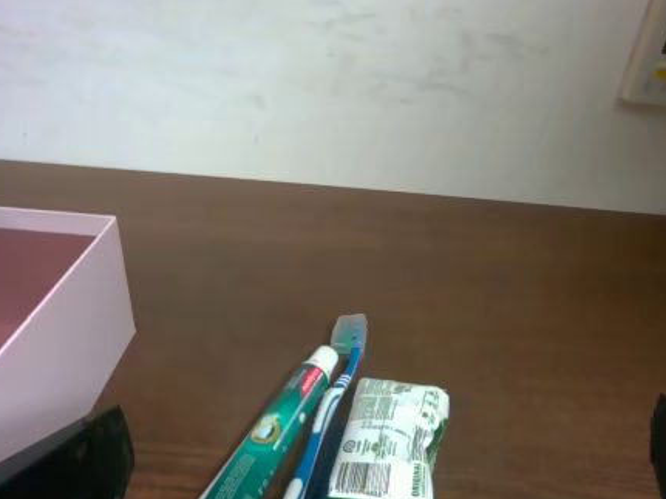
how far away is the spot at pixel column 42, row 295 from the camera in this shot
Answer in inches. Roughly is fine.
13 in
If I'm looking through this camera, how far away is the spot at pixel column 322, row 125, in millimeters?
590 mm
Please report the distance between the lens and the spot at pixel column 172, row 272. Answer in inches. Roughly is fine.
17 in
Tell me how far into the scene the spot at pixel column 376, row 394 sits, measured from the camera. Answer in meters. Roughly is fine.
0.29 m
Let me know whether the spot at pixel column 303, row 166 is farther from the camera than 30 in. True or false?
false
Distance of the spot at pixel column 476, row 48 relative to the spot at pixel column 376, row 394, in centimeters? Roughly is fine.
42 cm
